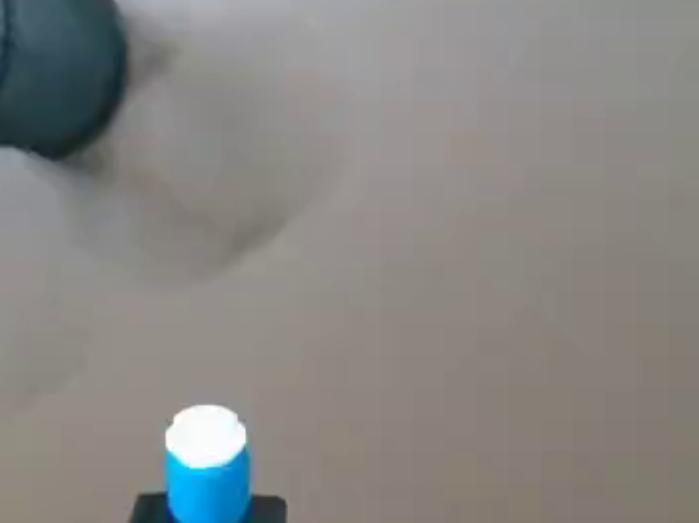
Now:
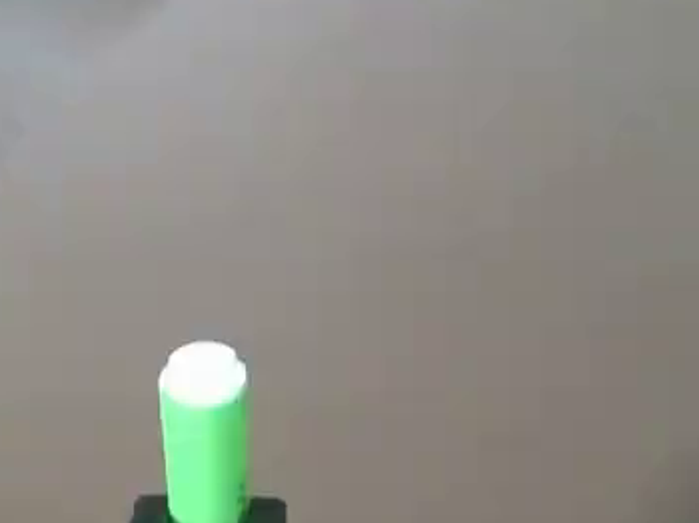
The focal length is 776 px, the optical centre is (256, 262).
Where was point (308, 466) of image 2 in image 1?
out of view
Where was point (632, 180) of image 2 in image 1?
[638, 436]
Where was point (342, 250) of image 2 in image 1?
[361, 469]
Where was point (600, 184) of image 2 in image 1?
[608, 436]
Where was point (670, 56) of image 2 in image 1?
[675, 330]
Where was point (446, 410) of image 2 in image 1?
out of view
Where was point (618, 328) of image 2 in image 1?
out of view
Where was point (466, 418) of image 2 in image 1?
out of view
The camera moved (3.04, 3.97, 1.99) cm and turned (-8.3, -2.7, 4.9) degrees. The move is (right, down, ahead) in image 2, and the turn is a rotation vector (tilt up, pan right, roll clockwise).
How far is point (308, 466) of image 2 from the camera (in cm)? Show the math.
Same point in image 1: out of view, so can't triangulate
Depth ≈ 34.5 cm
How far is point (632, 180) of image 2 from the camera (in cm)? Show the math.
Same point in image 1: (638, 436)
Lens distortion: small
Without the rotation = (638, 436) rotated by (8.3, 2.7, -4.9) degrees = (686, 289)
Disparity in y = 289 − 180 = 109 px
Pixels from centre = 289 − 262 = 27 px
Depth = (focal length × move down − pixels from centre × move ahead) / disparity = (776 × 3.97 − 27 × 1.99) / 109 = (3080.72 − 53.73) / 109 = 3026.99 / 109 = 27.8 cm
